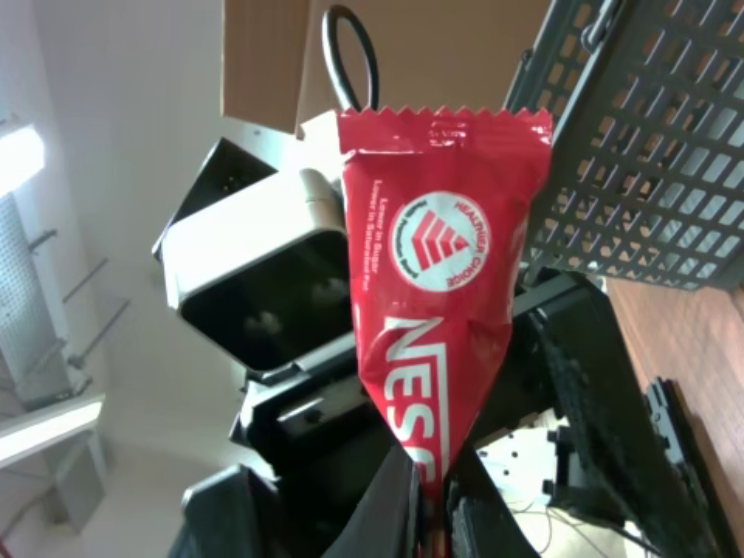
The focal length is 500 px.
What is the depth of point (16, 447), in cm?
207.3
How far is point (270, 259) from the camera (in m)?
0.12
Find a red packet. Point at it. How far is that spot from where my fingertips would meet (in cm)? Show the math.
Where the fingertips would meet: pixel (434, 462), depth ≈ 9.5 cm
Red packet: pixel (445, 171), depth ≈ 7.7 cm
Forward = object depth - fingertip depth = 7.7 - 9.5 = -1.8 cm
Right of the fingertips ≈ 0.2 cm
Down from the fingertips ≈ -5.1 cm
Total distance = √(forward² + right² + down²) = √((-1.8)² + 0.2² + (-5.1)²) = 5.4 cm
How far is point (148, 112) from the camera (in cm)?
257.9
